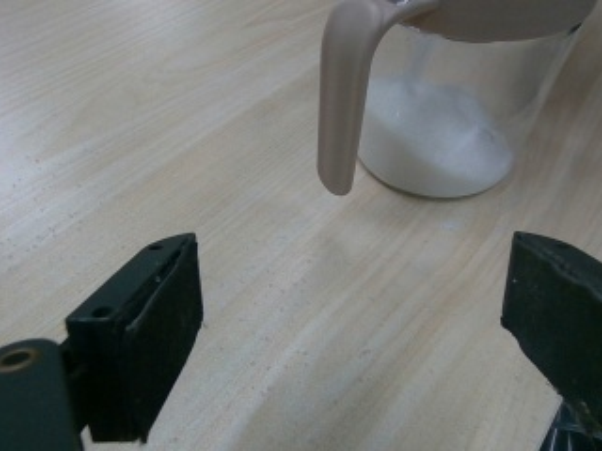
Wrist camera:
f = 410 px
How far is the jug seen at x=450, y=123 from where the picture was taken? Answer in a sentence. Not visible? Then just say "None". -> Looking through the camera, the jug seen at x=450, y=123 is about 15 centimeters away.
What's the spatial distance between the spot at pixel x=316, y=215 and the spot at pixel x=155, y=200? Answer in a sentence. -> The distance of the spot at pixel x=316, y=215 from the spot at pixel x=155, y=200 is about 8 centimeters.
